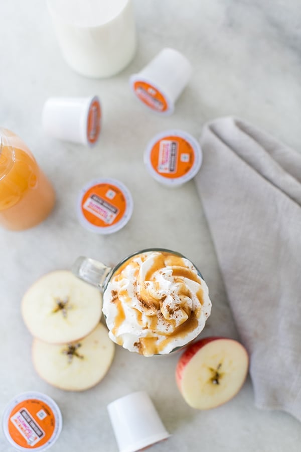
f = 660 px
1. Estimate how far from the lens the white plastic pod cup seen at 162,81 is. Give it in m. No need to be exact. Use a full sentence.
The white plastic pod cup seen at 162,81 sits 0.57 m from the camera.
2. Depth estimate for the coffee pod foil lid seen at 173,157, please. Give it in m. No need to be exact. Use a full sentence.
The coffee pod foil lid seen at 173,157 is at a depth of 0.57 m.
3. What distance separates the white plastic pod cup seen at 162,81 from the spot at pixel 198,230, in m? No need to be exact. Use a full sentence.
From the white plastic pod cup seen at 162,81 to the spot at pixel 198,230 it is 0.13 m.
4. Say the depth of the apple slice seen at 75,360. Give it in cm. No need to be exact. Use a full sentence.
Along the camera's viewing axis, the apple slice seen at 75,360 is 55 cm out.
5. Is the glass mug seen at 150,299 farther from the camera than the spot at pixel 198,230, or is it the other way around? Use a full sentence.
Depth comparison of the glass mug seen at 150,299 and the spot at pixel 198,230: the farther is the spot at pixel 198,230.
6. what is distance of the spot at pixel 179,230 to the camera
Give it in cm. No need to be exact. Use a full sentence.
The spot at pixel 179,230 has a depth from the camera of 58 cm.
